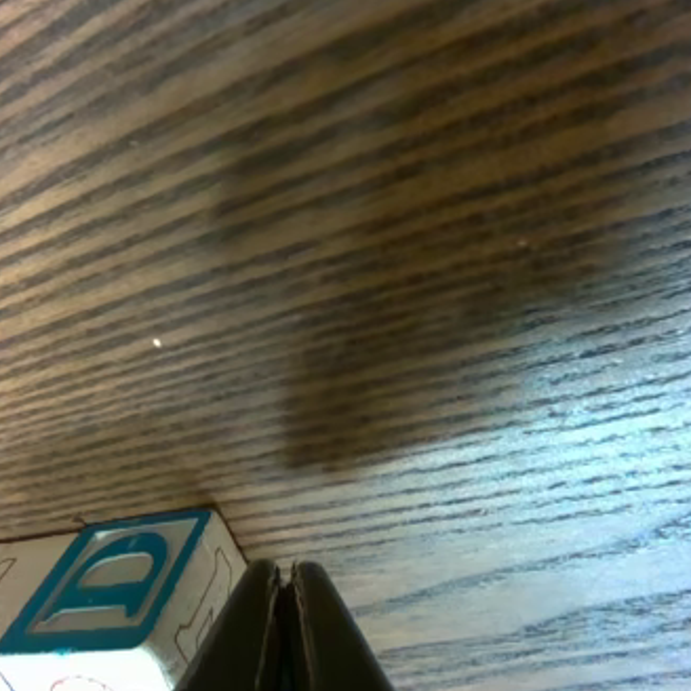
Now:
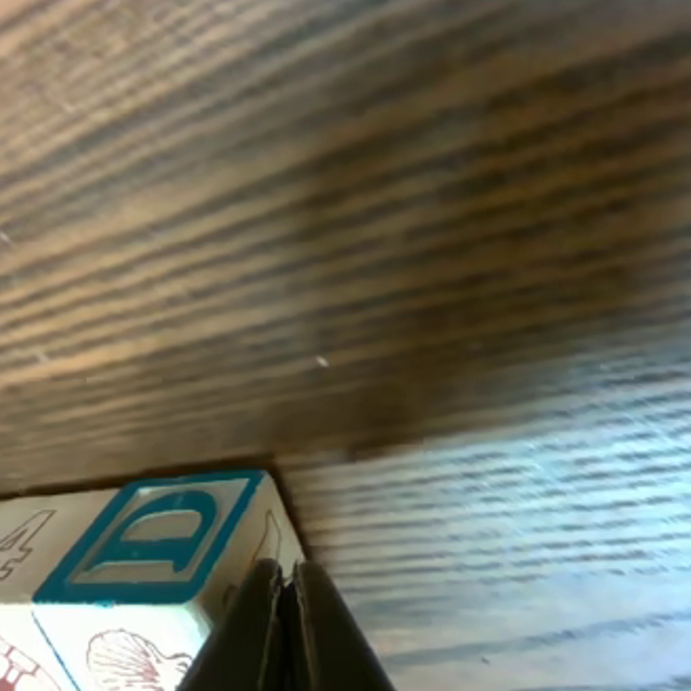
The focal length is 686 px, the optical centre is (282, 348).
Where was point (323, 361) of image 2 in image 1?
[158, 342]
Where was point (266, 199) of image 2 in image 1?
[79, 182]
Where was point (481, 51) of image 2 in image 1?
[259, 21]
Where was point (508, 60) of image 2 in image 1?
[286, 28]
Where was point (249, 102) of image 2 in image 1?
[46, 83]
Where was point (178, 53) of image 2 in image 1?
out of view
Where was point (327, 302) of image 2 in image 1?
[152, 283]
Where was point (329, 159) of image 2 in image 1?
[132, 138]
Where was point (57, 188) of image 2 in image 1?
out of view
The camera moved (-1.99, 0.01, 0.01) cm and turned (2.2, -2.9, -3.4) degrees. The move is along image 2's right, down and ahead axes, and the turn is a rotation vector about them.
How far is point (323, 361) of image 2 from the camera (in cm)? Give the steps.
Same point in image 1: (158, 342)
Lens distortion: small
With the camera's turn undone = (158, 342) rotated by (-2.2, 2.9, 3.4) degrees = (193, 362)
Shift in x = 193 - 323 = -130 px
Pixels from centre = 193 - 282 = -89 px
Depth = (focal length * move right - pixels from centre * move ahead) / shift = (686 * (-1.99) - (-89) * 0.01) / (-130) = (-1365.14 - (-0.89)) / (-130) = -1364.25 / (-130) = 10.5 cm
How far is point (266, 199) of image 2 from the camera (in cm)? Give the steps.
Same point in image 1: (79, 182)
Lens distortion: small
With the camera's turn undone = (79, 182) rotated by (-2.2, 2.9, 3.4) degrees = (127, 201)
Shift in x = 127 - 266 = -139 px
Pixels from centre = 127 - 282 = -155 px
Depth = (focal length * move right - pixels from centre * move ahead) / shift = (686 * (-1.99) - (-155) * 0.01) / (-139) = (-1365.14 - (-1.55)) / (-139) = -1363.59 / (-139) = 9.8 cm
